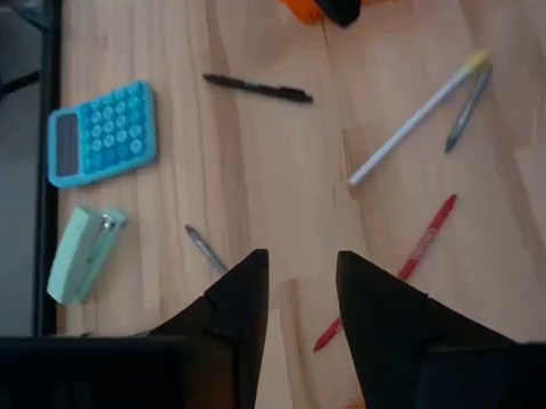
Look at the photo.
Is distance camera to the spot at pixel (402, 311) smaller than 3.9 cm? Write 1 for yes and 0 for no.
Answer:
0
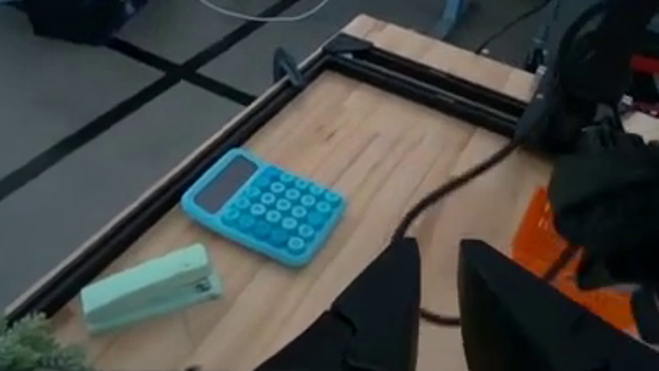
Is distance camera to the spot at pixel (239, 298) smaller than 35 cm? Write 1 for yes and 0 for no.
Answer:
0
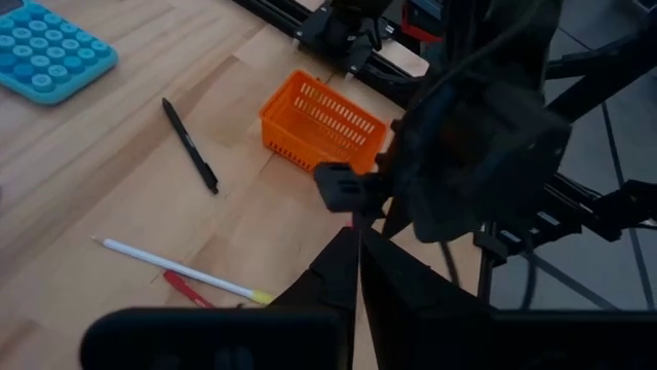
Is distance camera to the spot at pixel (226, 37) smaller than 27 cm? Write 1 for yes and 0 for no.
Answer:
0
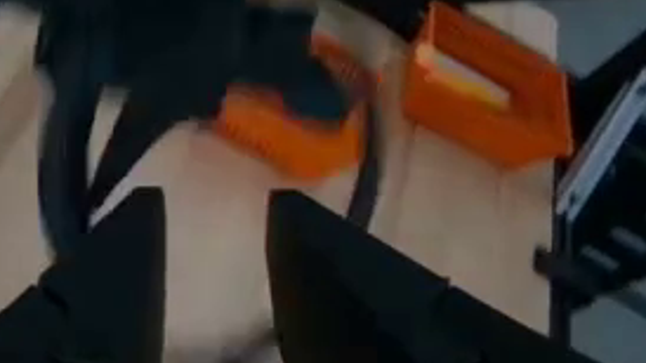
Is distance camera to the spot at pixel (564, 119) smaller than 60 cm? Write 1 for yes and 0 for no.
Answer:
0
